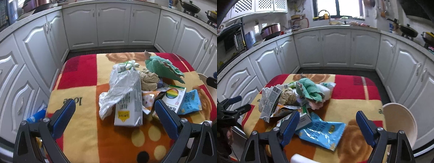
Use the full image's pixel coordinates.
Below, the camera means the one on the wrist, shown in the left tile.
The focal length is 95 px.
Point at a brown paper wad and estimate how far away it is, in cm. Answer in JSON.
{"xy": [148, 80], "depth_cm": 20.8}
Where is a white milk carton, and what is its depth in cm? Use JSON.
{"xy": [129, 109], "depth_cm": 16.1}
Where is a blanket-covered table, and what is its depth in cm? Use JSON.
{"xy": [86, 81], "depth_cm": 28.0}
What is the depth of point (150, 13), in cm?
108.6
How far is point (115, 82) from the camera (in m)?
0.20
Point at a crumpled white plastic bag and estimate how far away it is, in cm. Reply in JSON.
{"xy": [121, 84], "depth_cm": 18.4}
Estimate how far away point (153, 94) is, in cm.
18.9
